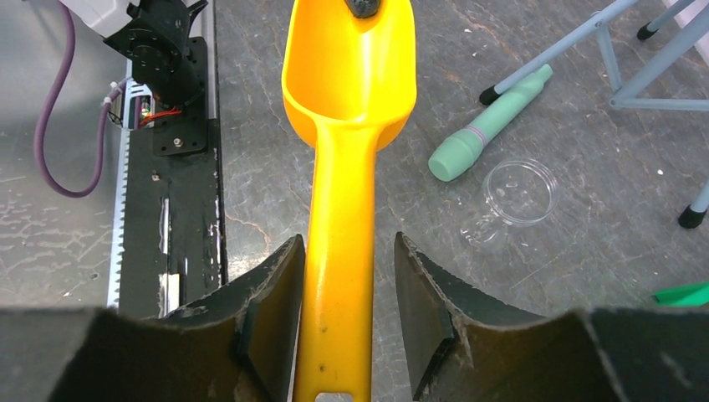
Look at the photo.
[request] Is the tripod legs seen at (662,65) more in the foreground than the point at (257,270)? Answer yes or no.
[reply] no
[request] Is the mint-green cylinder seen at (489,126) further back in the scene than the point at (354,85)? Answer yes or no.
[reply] yes
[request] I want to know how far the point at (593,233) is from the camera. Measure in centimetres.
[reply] 42.7 centimetres
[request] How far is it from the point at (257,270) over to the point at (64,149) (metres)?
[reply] 0.521 metres
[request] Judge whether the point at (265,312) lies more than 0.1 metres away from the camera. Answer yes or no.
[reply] no
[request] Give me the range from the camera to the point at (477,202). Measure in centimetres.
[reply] 44.3 centimetres
